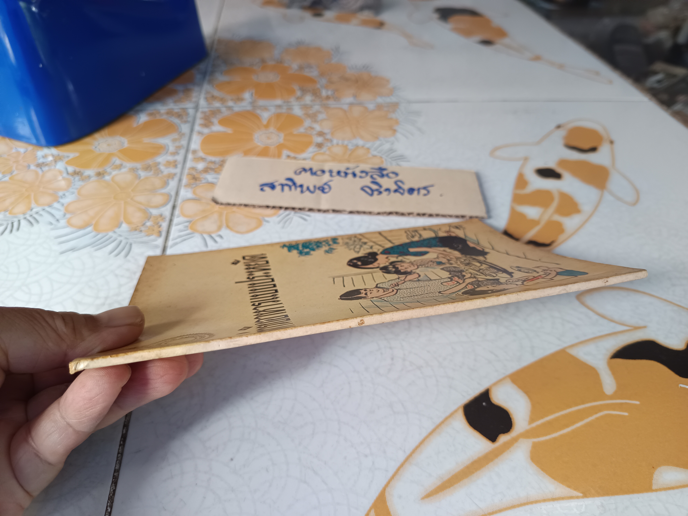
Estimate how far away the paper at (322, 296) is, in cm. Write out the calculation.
Edges: (72, 361), (645, 270)
Real size: about 25.7 cm
Size in pixels = sqrt((645 - 72)^2 + (361 - 270)^2) = 580 px
Focal length: about 480 px
Depth = focal length * real size / size in pixels = 480 * 25.7 / 580 = 21.3 cm
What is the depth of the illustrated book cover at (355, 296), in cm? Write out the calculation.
Edges: (72, 361), (645, 270)
Real size: about 25.7 cm
Size in pixels = sqrt((645 - 72)^2 + (361 - 270)^2) = 580 px
Depth = focal length * real size / size in pixels = 480 * 25.7 / 580 = 21.3 cm
